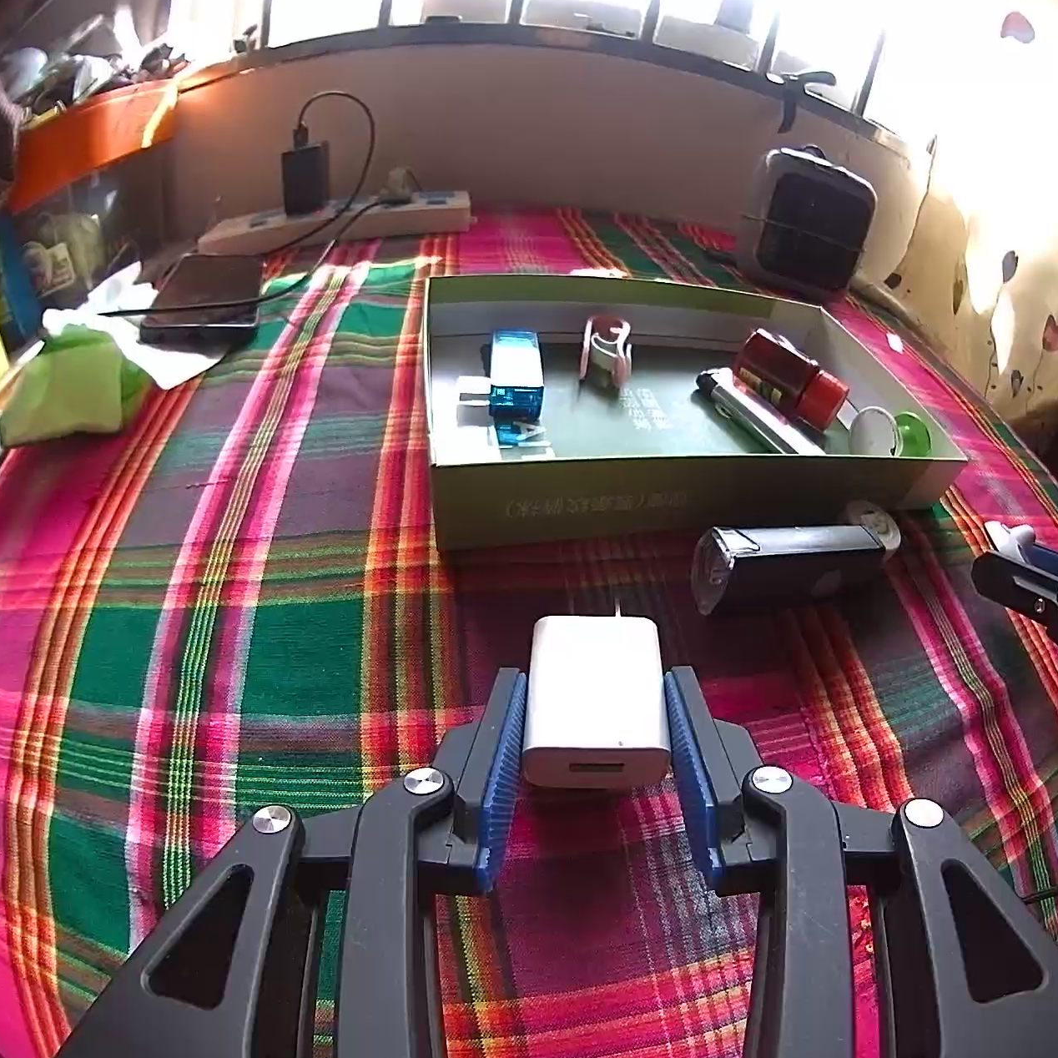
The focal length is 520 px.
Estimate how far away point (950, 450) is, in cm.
20.7
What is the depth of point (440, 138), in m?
0.39
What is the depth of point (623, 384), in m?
0.23
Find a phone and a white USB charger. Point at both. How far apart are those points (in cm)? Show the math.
Phone: at (204, 299), depth ≈ 21.6 cm
White USB charger: at (598, 699), depth ≈ 10.8 cm
Gap in the image plane ≈ 29.6 cm
Depth gap = 21.6 − 10.8 = 10.8 cm
Distance = √(gap in the image plane² + depth gap²) = √(29.6² + 10.8²) = 31.5 cm
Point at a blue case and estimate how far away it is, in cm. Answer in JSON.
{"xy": [515, 374], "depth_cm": 19.9}
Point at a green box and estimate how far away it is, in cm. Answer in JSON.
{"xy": [676, 495], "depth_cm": 16.2}
